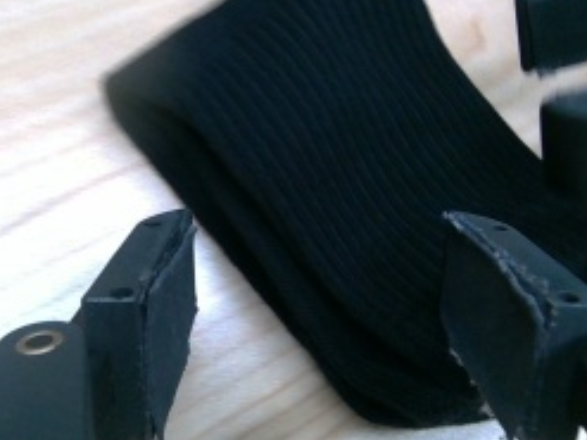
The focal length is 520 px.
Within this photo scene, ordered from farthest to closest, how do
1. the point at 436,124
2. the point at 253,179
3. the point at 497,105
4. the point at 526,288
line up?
the point at 497,105, the point at 436,124, the point at 253,179, the point at 526,288

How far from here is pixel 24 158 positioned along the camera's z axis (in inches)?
5.01

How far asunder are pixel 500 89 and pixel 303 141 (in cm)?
10.3

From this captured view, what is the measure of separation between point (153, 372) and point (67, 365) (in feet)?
0.050

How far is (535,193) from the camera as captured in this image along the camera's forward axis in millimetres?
130

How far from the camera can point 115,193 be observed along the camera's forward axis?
5.04 inches

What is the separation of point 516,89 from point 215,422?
5.94 inches

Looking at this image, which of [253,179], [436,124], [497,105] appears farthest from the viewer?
[497,105]

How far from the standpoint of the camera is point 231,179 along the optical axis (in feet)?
0.344

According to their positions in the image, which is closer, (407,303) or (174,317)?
(174,317)

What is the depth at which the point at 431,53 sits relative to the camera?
0.139 metres

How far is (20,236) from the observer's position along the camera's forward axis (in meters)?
0.117

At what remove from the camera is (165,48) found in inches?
5.35

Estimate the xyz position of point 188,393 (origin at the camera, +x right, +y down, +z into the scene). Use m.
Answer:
(-0.022, 0.037, 0.108)

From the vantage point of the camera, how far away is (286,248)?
0.111 m

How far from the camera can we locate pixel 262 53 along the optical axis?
0.118 m

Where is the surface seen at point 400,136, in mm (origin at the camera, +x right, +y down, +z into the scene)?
(26, -20, 125)

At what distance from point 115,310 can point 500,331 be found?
0.055 m

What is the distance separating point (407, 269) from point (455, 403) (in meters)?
0.033

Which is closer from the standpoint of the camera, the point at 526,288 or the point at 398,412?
the point at 526,288

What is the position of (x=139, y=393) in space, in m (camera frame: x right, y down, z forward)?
(-0.022, 0.025, 0.072)

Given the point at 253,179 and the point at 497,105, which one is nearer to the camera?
the point at 253,179

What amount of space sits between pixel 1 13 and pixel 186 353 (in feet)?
0.396
